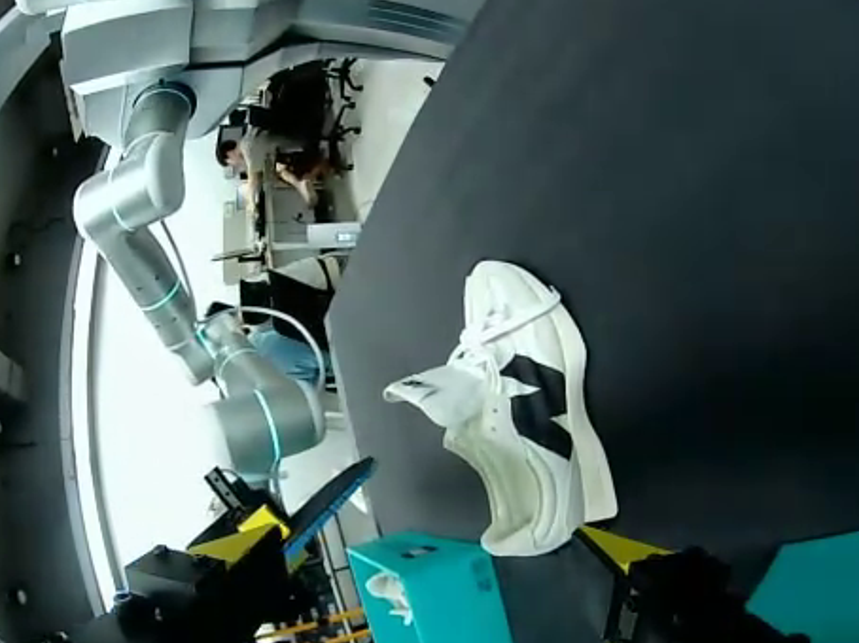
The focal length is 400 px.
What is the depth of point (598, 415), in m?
0.342
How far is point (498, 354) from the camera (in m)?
0.348
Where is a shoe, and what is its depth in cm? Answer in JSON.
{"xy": [504, 399], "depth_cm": 33.0}
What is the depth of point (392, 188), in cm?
66.1
